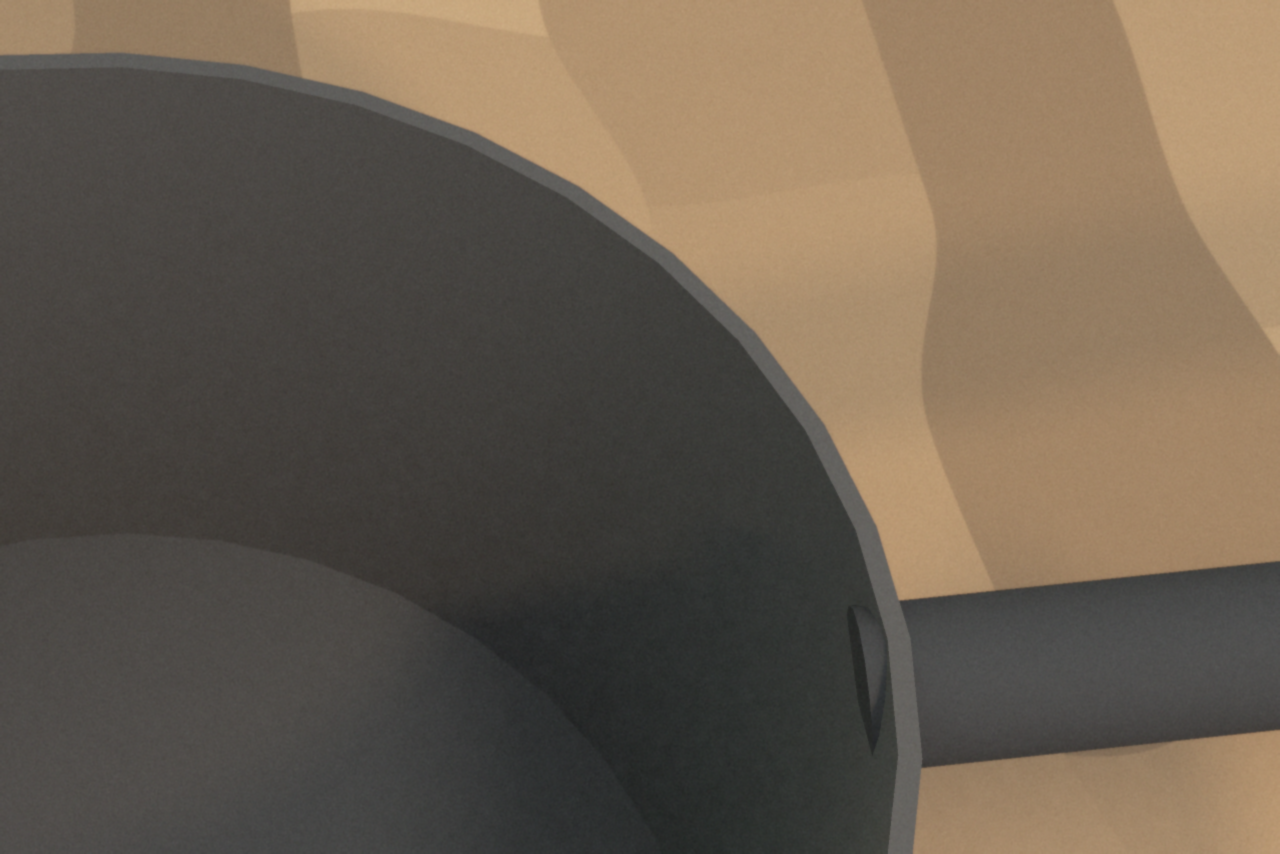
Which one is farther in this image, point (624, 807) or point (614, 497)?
point (624, 807)

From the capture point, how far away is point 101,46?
0.516 m

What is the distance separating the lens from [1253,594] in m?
0.317

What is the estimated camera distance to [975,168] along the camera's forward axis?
53.4 cm

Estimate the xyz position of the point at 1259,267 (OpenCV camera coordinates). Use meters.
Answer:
(0.132, -0.034, 0.529)

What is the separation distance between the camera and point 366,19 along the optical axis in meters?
0.534

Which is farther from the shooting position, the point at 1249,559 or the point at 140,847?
the point at 1249,559

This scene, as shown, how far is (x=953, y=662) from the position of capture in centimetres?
31.2

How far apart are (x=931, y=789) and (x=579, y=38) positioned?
19.2cm

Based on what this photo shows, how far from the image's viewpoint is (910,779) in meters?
0.301

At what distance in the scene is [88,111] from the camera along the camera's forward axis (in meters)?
0.359

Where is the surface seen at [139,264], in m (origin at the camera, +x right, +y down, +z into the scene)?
(-0.078, -0.025, 0.385)

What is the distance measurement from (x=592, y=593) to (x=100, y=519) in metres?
0.093

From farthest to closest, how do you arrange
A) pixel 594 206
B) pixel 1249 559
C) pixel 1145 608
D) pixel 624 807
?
pixel 1249 559
pixel 624 807
pixel 594 206
pixel 1145 608

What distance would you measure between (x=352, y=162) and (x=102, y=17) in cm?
17.8

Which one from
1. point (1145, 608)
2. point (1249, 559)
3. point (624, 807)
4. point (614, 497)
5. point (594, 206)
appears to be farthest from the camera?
point (1249, 559)

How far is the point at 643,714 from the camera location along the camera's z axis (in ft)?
1.331

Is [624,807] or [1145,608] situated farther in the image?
[624,807]

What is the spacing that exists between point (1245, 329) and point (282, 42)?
0.211 meters

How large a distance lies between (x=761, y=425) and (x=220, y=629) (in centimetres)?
13.0

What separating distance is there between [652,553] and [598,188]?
0.148 meters

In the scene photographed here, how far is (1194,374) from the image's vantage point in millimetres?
507

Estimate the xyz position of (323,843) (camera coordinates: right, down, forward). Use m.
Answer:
(-0.052, 0.068, 0.407)
